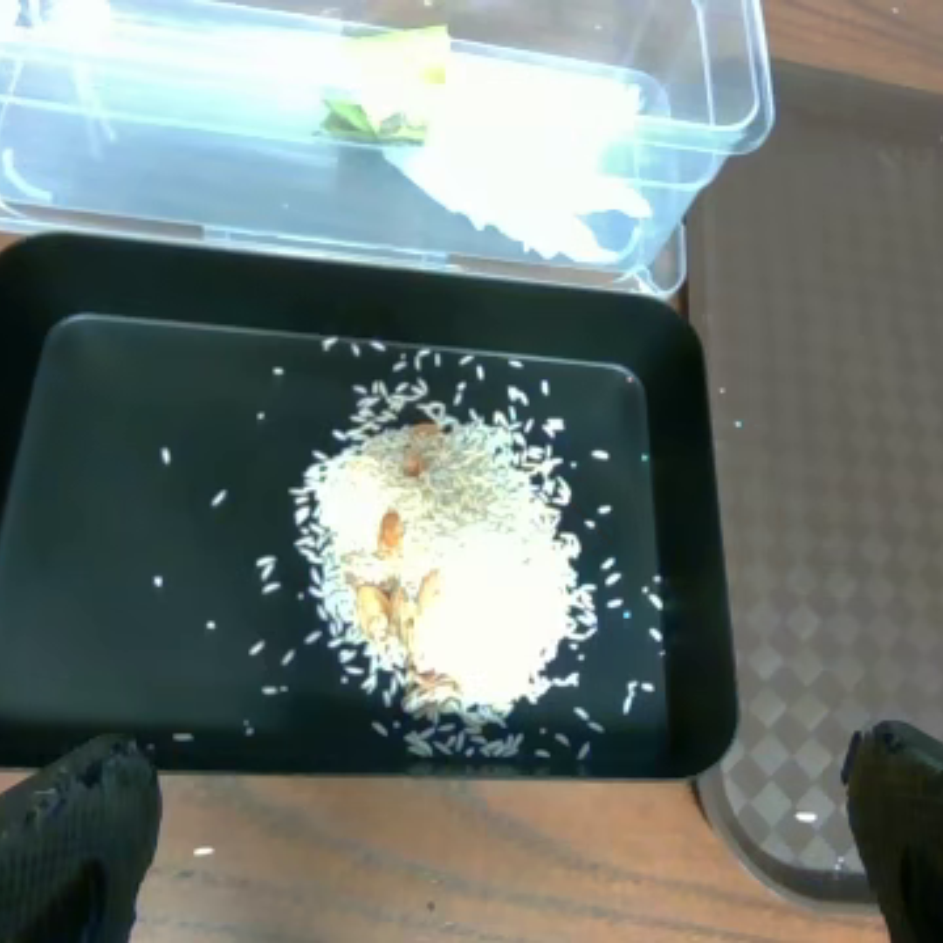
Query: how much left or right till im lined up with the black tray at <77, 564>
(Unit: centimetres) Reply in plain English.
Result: With respect to the gripper tips, the lateral displacement of the black tray at <77, 564> is 14.9cm to the left.
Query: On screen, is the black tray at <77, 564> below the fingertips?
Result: No.
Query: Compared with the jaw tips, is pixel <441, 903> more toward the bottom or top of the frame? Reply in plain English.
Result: Pixel <441, 903> is nearer the bottom of the frame than the jaw tips.
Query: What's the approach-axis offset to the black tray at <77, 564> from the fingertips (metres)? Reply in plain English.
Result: Looking down the gripper's axis, the fingertips are behind the black tray at <77, 564> by 0.187m.
